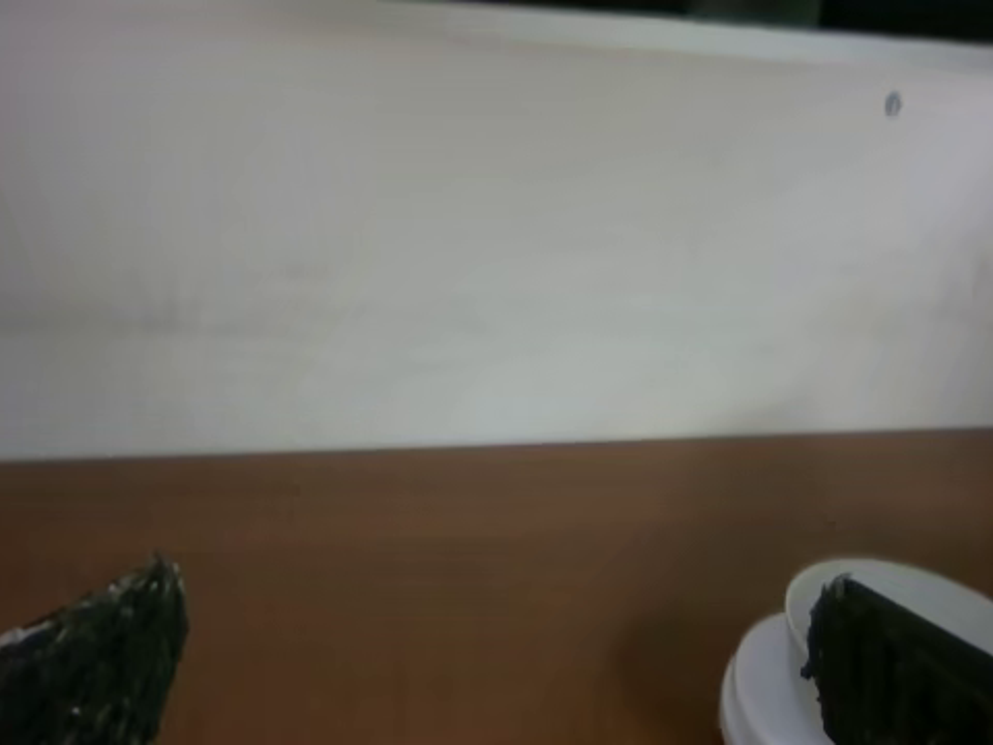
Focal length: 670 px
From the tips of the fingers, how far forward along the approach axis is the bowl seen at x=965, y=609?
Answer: about 18 centimeters
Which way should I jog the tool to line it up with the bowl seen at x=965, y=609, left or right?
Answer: right
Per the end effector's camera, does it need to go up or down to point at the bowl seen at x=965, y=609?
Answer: down
